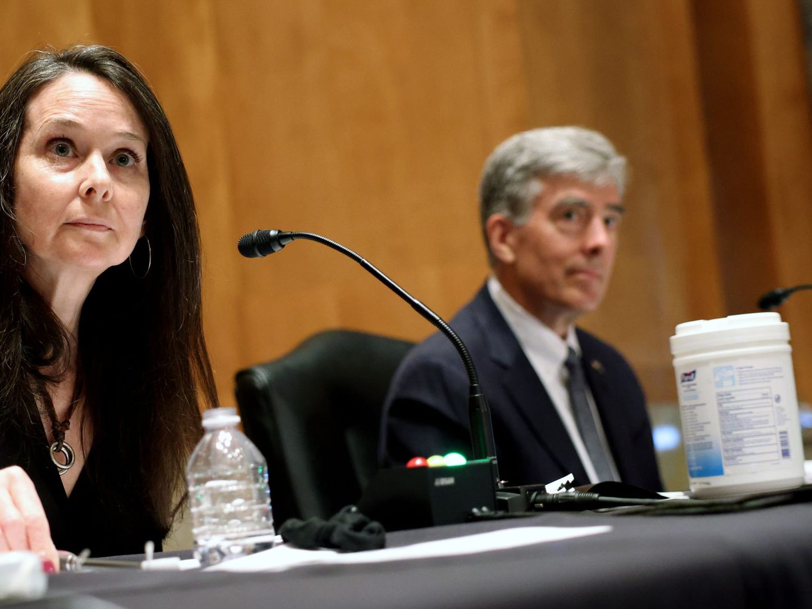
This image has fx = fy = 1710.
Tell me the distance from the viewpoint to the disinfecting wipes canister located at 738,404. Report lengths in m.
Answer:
1.68 m
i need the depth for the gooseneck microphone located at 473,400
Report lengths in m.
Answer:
1.96 m
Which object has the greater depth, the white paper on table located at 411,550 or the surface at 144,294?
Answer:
the surface at 144,294
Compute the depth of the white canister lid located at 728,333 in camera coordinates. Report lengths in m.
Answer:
1.67 m
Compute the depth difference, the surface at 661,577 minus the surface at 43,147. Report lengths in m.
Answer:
-1.02 m
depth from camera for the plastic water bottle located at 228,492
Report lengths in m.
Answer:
1.85 m
